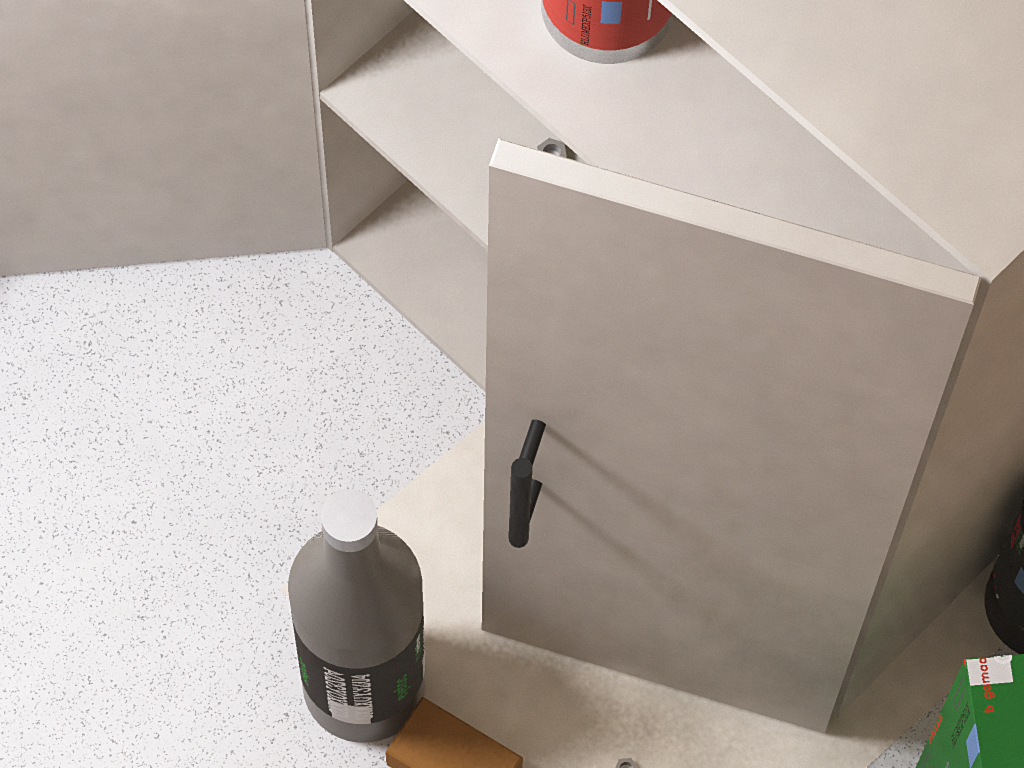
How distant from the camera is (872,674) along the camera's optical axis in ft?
6.757

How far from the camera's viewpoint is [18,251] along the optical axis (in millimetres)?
2146

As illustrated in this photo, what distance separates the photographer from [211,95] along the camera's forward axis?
1.976 m

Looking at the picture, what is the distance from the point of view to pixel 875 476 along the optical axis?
65.84 inches

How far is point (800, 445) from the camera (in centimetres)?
166.6

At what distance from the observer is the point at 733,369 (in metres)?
1.606

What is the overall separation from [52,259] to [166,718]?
310 mm

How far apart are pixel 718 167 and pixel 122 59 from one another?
1.279ft

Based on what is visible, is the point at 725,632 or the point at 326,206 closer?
the point at 725,632

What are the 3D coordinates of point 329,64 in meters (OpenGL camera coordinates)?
(-0.106, 0.186, -1.963)

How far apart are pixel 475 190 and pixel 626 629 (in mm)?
276

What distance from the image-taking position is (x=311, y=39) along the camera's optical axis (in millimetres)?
1924

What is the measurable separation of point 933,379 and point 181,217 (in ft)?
2.332

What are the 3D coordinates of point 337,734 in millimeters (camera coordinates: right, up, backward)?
(-106, -214, -2060)

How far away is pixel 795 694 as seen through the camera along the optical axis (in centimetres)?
201.7

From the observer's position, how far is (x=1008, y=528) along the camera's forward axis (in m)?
2.065

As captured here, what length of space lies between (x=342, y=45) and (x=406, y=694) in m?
0.386

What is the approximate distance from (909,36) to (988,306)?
12.6cm

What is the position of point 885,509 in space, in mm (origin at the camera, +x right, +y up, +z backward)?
(189, -63, -1708)
